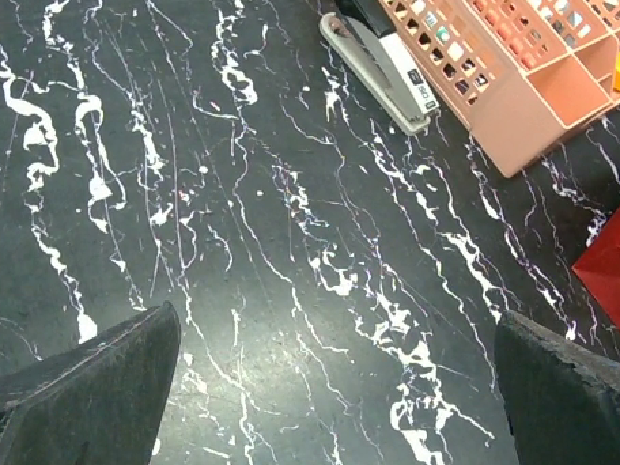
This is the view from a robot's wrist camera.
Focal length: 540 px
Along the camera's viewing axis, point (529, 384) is 11.7cm out.
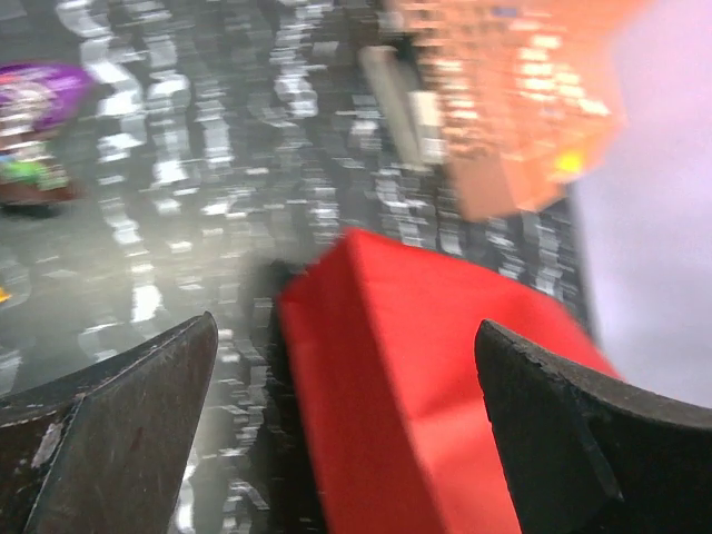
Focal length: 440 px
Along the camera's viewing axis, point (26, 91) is 27.5cm out.
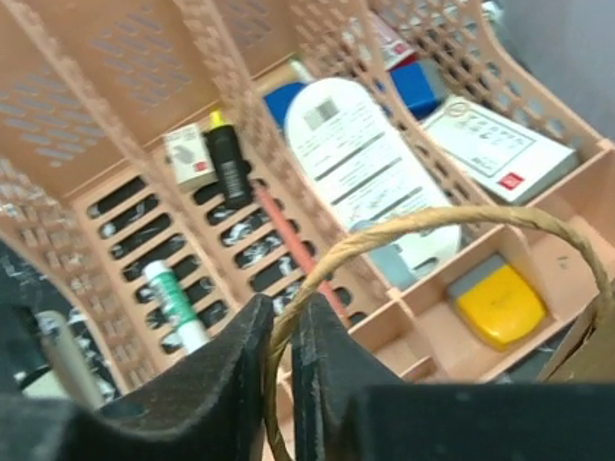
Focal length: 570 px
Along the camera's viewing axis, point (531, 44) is 49.1cm out.
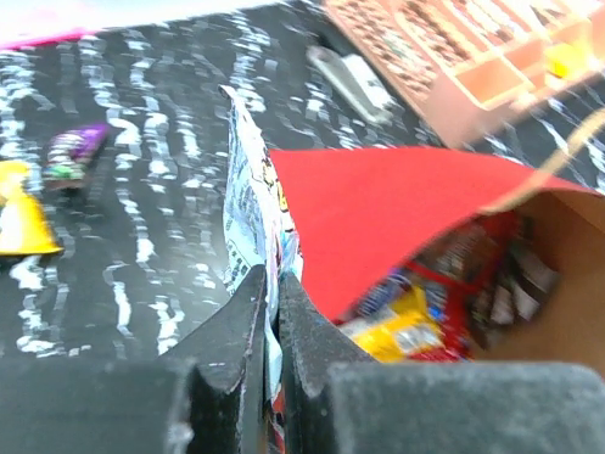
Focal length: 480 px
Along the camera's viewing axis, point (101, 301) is 49.3cm out.
